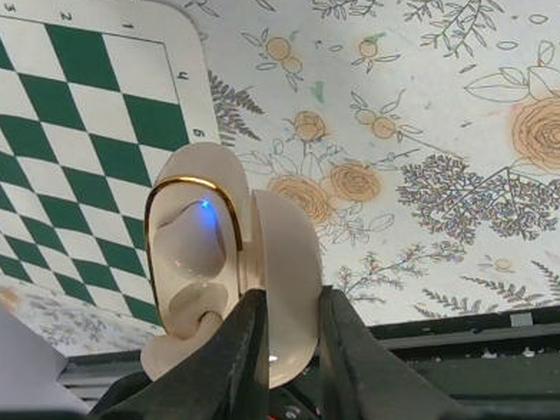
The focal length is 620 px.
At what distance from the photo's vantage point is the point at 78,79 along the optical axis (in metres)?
0.35

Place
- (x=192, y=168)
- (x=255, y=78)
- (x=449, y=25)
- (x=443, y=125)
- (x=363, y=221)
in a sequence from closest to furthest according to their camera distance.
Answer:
(x=192, y=168) < (x=449, y=25) < (x=443, y=125) < (x=255, y=78) < (x=363, y=221)

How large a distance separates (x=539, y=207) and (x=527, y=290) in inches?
2.52

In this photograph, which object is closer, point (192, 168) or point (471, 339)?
point (192, 168)

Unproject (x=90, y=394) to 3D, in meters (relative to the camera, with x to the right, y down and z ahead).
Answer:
(-0.238, 0.234, 0.780)

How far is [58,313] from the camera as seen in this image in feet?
2.05

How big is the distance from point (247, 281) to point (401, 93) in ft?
0.51

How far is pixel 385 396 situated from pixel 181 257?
74 millimetres

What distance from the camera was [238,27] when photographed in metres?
0.29

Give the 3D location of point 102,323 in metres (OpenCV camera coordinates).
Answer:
(-0.171, 0.110, 0.600)

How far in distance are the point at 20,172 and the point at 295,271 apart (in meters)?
0.36

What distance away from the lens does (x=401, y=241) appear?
345 millimetres

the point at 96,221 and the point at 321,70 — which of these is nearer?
the point at 321,70

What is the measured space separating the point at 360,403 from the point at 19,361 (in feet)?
2.59

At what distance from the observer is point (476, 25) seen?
0.785ft

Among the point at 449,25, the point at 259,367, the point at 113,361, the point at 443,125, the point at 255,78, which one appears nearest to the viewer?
the point at 259,367

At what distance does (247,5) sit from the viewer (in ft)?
0.90

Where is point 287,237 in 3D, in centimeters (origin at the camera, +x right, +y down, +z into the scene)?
(0.2, 0.7, 14.9)

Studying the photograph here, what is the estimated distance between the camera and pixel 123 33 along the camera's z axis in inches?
12.37

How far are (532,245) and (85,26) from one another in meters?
0.25

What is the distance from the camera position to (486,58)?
247 millimetres

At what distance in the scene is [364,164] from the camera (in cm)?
31.5

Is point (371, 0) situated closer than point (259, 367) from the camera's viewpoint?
No
